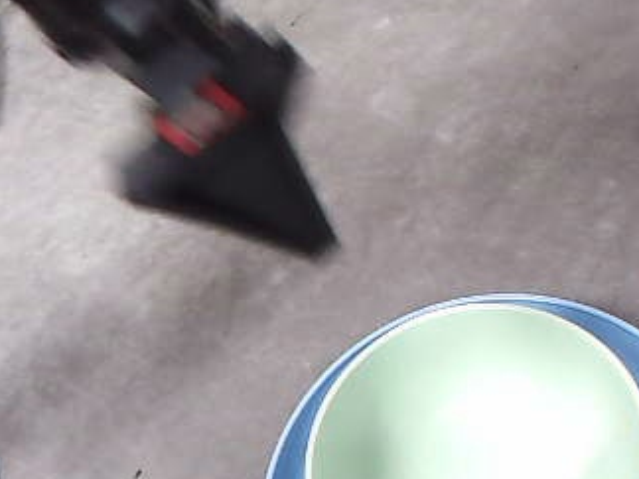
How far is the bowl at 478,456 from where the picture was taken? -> 15.6 inches
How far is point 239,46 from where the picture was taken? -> 11.7 inches
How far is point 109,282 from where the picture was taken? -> 22.0 inches
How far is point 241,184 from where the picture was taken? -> 12.3 inches
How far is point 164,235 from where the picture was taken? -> 22.4 inches
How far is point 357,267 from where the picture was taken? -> 19.7 inches
